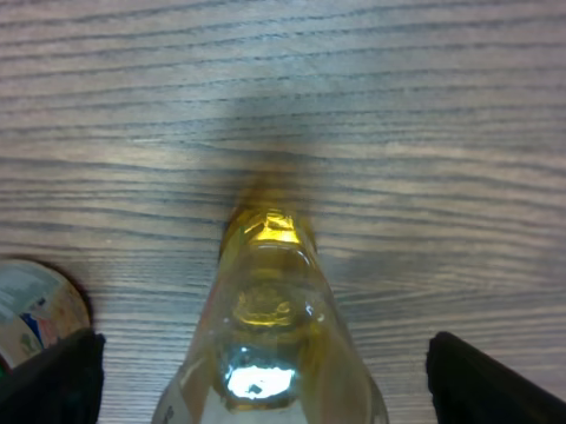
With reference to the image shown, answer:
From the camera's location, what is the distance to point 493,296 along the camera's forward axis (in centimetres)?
19.7

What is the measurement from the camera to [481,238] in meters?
0.190

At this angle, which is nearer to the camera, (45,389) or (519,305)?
(45,389)

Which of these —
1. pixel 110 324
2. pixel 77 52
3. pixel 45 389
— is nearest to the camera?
pixel 45 389

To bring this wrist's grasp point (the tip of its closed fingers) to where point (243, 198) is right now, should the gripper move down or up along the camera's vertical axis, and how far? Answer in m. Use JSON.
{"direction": "up", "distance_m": 0.041}

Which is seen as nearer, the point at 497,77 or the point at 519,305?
the point at 497,77

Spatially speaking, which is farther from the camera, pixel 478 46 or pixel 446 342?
pixel 478 46

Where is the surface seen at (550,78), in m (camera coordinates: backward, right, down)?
(-0.177, 0.123, -0.061)

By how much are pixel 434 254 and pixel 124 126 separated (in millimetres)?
160

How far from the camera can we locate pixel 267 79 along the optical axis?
0.562 ft

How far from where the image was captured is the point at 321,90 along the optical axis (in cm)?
17.3

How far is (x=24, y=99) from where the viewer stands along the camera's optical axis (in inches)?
6.61

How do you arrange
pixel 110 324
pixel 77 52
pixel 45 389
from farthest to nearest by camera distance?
pixel 110 324 > pixel 77 52 > pixel 45 389

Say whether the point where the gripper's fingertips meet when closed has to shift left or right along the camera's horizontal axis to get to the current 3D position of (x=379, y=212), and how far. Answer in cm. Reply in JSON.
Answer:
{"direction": "right", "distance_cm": 4.9}

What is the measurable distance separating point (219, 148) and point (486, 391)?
0.139 m

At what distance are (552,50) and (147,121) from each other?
0.612 feet

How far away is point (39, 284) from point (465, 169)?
0.202 meters

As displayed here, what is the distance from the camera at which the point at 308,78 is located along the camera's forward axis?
0.172 m

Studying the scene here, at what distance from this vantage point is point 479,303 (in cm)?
19.7

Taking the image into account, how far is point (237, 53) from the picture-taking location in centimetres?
16.8

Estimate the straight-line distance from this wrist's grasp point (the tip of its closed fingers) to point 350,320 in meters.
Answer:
0.110

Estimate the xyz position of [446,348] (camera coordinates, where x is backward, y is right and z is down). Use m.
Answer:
(-0.087, 0.037, 0.031)

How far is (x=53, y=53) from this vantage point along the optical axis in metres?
0.165

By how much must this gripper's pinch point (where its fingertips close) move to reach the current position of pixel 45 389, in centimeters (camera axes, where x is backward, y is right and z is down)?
(2.5, -4.2, -0.1)

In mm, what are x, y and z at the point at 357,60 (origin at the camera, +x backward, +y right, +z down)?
(-171, 33, -68)

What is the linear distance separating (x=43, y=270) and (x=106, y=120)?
3.00 inches

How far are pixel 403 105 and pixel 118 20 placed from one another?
13.2 centimetres
